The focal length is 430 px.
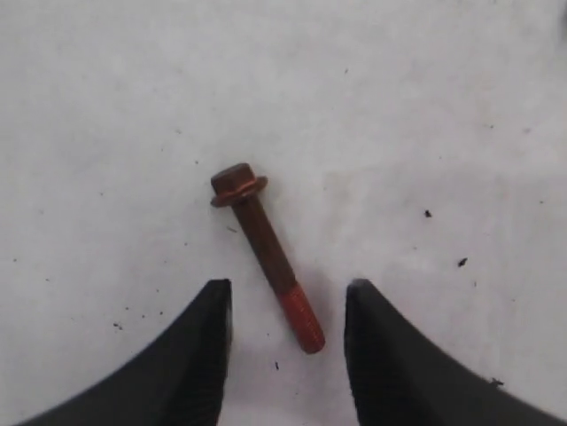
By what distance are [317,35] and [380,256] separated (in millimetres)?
78

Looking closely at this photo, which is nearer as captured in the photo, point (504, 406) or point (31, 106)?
point (504, 406)

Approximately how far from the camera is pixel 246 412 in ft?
0.56

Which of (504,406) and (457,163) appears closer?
(504,406)

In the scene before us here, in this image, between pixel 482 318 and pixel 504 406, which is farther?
pixel 482 318

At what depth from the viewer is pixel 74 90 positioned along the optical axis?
0.479 feet

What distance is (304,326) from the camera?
0.15 m

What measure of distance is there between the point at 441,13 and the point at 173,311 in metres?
0.14

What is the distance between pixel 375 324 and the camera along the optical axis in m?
0.09

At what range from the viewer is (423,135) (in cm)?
14.5

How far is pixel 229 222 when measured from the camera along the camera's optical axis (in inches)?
6.05

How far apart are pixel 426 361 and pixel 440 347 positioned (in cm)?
9.0

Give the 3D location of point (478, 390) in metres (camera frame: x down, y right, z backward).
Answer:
(0.032, 0.031, -0.071)

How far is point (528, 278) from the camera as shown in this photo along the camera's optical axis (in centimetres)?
15.4

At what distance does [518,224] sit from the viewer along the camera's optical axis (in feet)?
0.49

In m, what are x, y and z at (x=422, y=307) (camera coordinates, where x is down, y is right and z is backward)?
(0.041, 0.049, -0.158)

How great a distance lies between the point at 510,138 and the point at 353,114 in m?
0.05

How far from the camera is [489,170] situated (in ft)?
0.48

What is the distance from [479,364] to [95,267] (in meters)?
0.15

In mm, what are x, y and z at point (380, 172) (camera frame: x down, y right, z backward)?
(-7, 31, -148)
